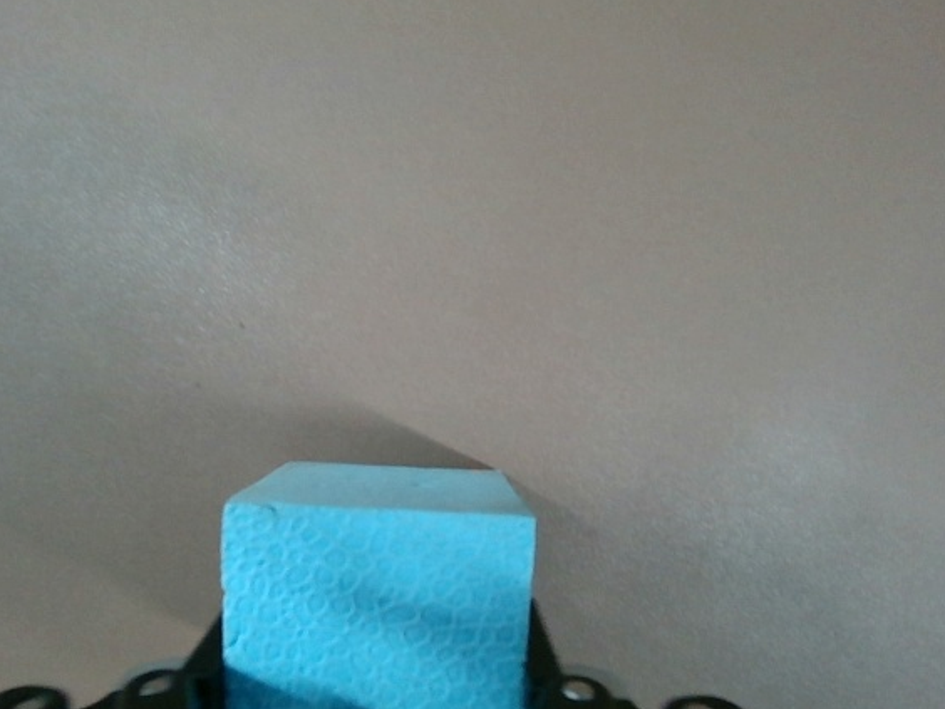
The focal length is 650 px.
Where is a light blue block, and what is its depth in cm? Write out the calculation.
Location: (376, 582)
Edges: (223, 629), (526, 629)
Size in pixels = 526 - 223 = 303 px
True size ≈ 5.8 cm
Depth = focal length · true size / size in pixels = 650 · 5.8 / 303 = 12.4 cm
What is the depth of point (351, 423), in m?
0.181
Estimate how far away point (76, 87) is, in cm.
17.6
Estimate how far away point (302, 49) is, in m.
0.177
